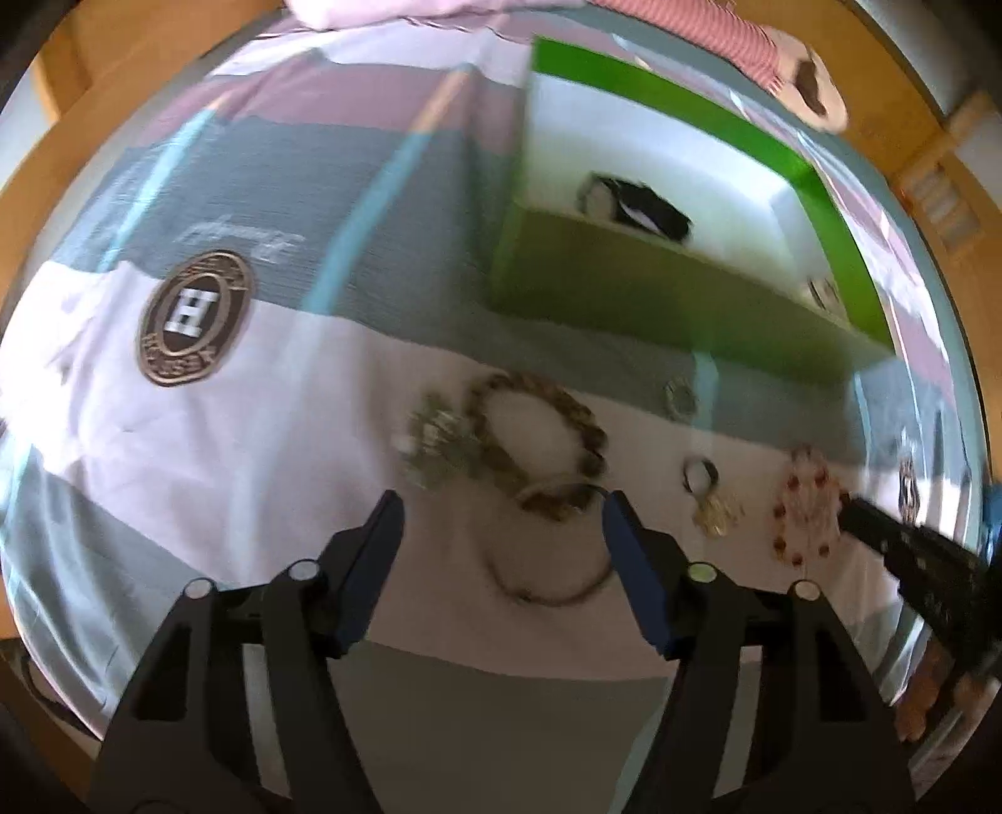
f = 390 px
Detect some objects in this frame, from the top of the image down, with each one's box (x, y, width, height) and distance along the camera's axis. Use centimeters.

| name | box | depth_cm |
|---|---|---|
| green and white box | [491, 39, 403, 345] | 23.7 |
| brown beaded bracelet | [463, 373, 144, 149] | 15.6 |
| silver ring | [664, 376, 34, 47] | 18.4 |

